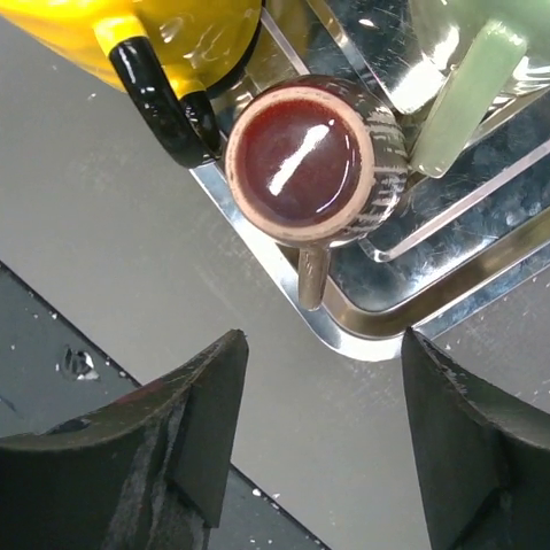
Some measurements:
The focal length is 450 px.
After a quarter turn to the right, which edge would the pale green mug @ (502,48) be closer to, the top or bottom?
bottom
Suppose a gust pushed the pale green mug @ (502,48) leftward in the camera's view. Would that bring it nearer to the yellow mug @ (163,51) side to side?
yes
